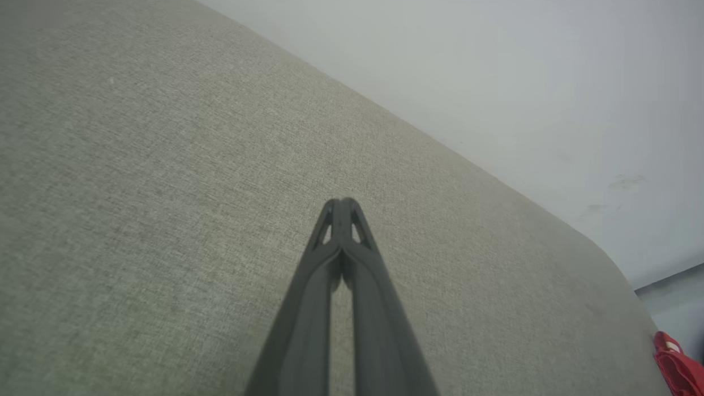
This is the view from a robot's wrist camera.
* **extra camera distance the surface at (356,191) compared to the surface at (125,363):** 0.14 metres
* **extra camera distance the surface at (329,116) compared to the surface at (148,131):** 0.14 metres
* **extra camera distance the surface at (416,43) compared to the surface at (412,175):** 0.20 metres
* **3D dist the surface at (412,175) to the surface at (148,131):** 0.26 metres
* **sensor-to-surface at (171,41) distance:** 0.27 metres
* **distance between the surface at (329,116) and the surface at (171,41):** 0.18 metres
